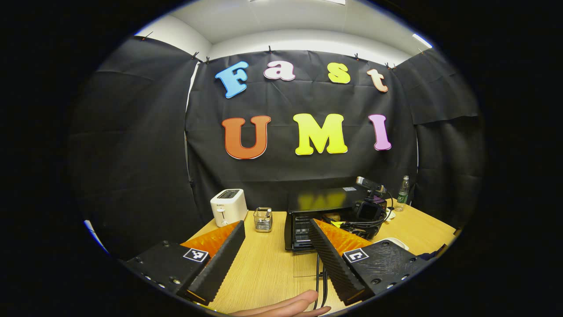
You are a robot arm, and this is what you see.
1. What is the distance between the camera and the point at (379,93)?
0.737 m
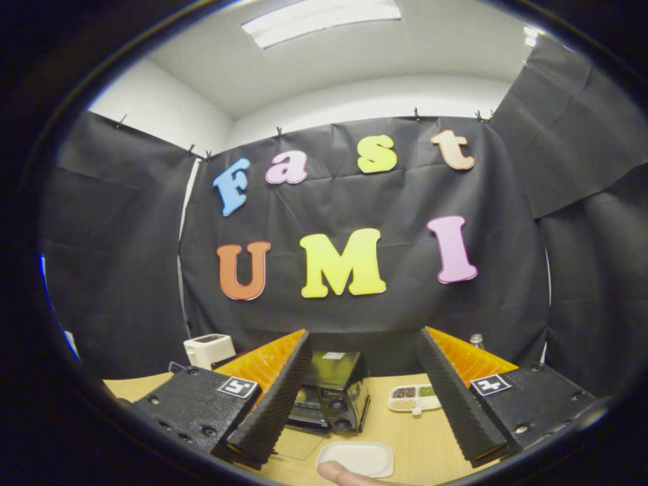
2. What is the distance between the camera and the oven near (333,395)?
0.314 m
